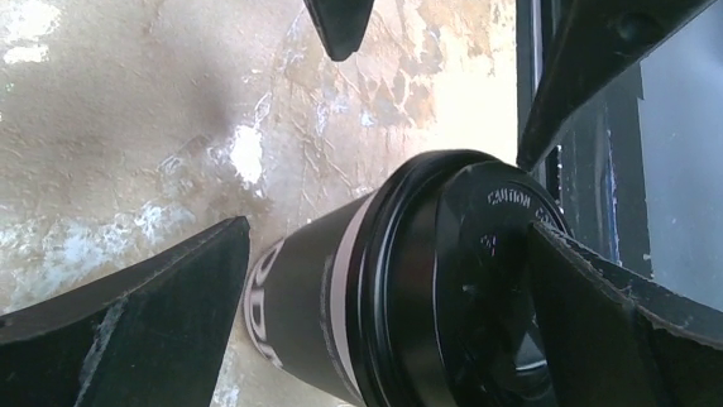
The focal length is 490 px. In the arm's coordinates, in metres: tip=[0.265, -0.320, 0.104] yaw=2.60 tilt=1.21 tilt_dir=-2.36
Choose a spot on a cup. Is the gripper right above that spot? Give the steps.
Cup: pixel (379, 325)
Going straight down, the gripper lands at: (385, 233)
Offset right in the picture: about -0.013 m
Offset up in the picture: about -0.025 m
Picture right, in the arm's axes = (cos(yaw), sin(yaw)) = (cos(2.60), sin(2.60)) = (-0.857, 0.516)
Picture up, in the arm's axes = (-sin(yaw), cos(yaw)) = (-0.516, -0.857)
Move = offset right * picture right + offset up * picture up = -0.013 * (-0.857, 0.516) + (-0.025) * (-0.516, -0.857) = (0.024, 0.015) m
New position = tip + move = (0.265, -0.320) + (0.024, 0.015) = (0.289, -0.305) m
Distance to move = sqrt(0.024^2 + 0.015^2) = 0.028 m
Lined up (within 0.02 m)? 0.028 >= 0.02, so no
